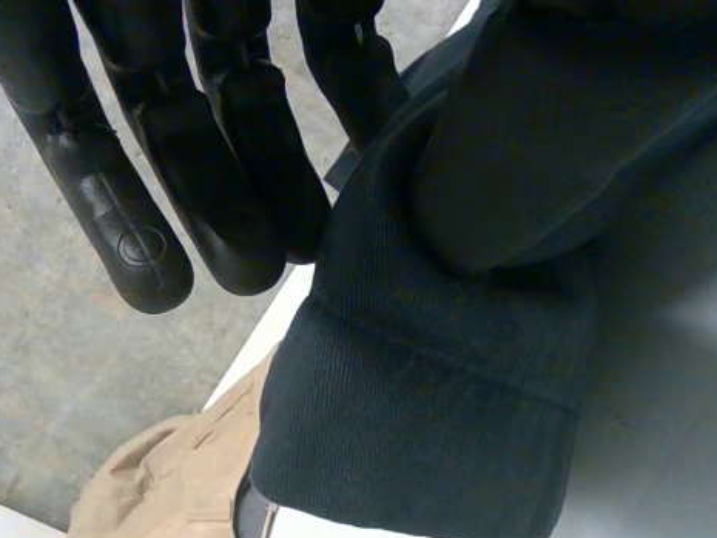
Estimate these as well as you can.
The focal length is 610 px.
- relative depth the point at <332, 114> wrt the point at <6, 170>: 3.8 inches
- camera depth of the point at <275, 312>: 25.8 inches
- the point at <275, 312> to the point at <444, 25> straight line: 15.0 inches
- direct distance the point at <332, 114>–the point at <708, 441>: 22.8 inches
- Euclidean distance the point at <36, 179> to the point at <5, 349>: 7.3 inches
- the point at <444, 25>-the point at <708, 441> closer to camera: the point at <708, 441>
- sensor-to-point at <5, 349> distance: 24.3 inches
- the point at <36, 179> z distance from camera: 23.8 inches
